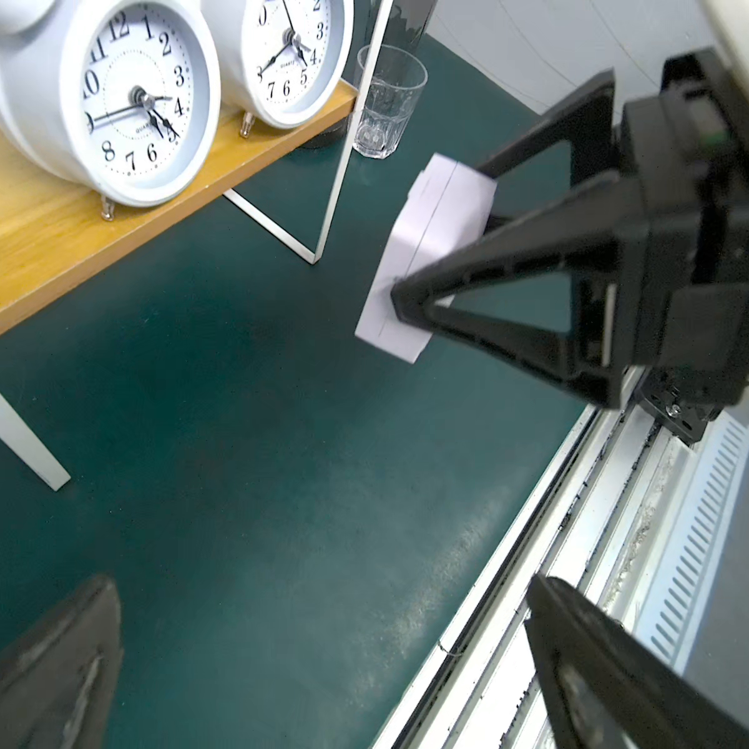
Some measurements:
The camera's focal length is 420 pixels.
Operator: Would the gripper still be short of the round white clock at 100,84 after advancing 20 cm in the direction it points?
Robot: no
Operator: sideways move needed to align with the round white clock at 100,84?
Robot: To be in line with the round white clock at 100,84, the fingertips should slide 8.5 cm left.
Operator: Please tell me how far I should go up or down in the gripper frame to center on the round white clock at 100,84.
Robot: According to the wrist camera, the round white clock at 100,84 sits relative to the claw's center line at 10.5 cm up.
